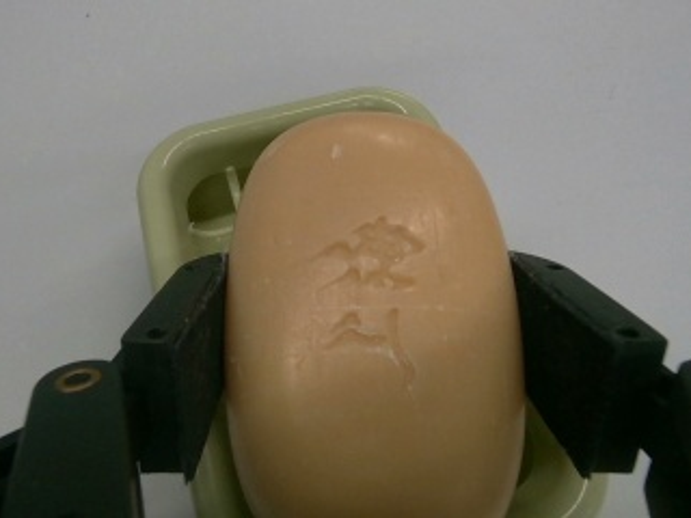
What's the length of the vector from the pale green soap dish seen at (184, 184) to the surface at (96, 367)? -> 7.2 centimeters
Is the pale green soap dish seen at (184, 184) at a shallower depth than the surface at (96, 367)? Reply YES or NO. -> NO
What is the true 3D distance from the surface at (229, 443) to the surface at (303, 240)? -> 3.9 centimeters
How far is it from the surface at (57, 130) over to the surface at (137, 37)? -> 5.2 centimeters
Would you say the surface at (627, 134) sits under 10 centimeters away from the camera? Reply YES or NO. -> NO
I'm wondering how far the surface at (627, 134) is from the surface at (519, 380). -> 13.8 centimeters
